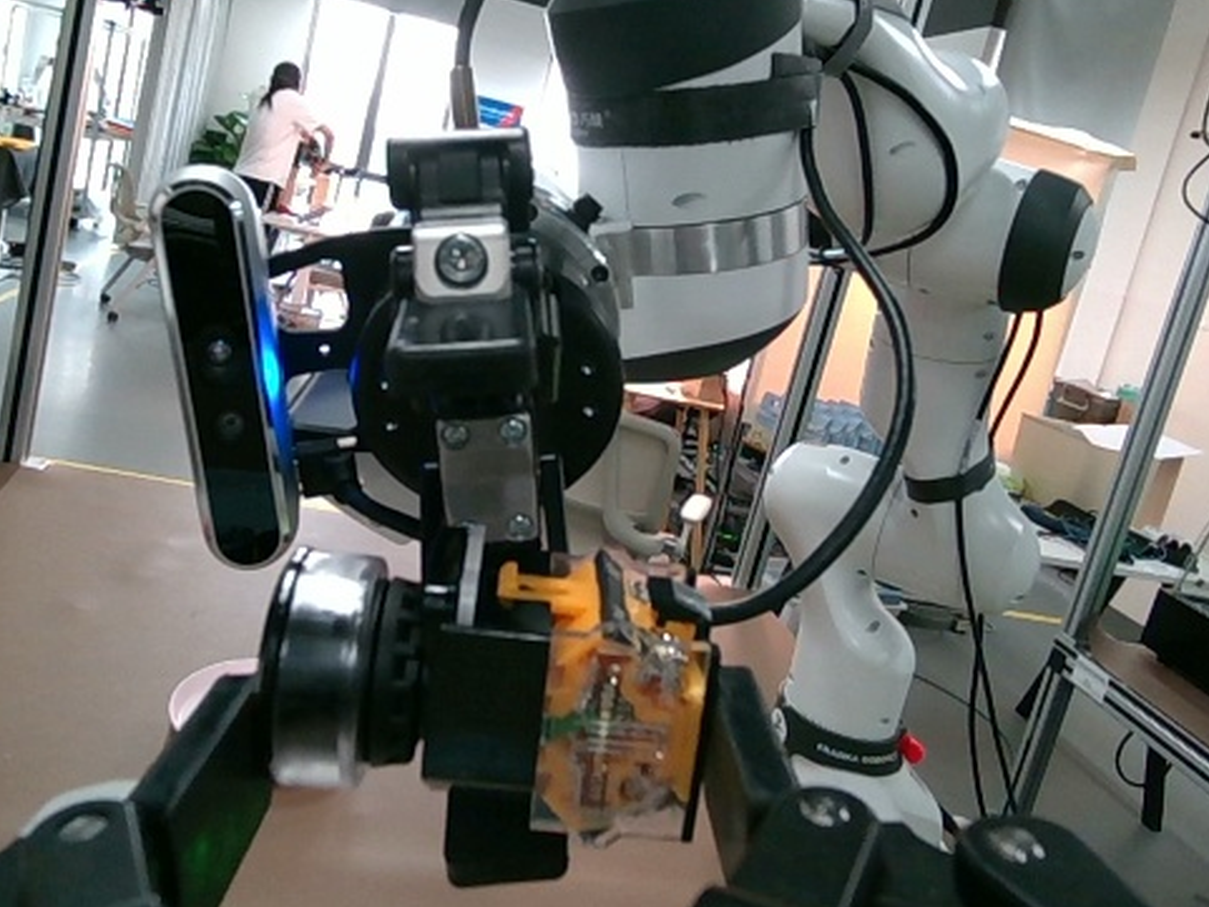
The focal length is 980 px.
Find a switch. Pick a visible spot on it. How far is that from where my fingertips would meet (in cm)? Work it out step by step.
Where the fingertips would meet: at (487, 708), depth ≈ 16.4 cm
Switch: at (619, 719), depth ≈ 14.0 cm
Ahead = object depth - fingertip depth = 14.0 - 16.4 = -2.4 cm
Right of the fingertips ≈ 2.1 cm
Down from the fingertips ≈ -0.7 cm
Total distance = √(ahead² + right² + down²) = √((-2.4)² + 2.1² + (-0.7)²) = 3.3 cm
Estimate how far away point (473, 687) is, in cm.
14.0
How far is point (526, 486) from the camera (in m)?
0.198
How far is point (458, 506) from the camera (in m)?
0.201
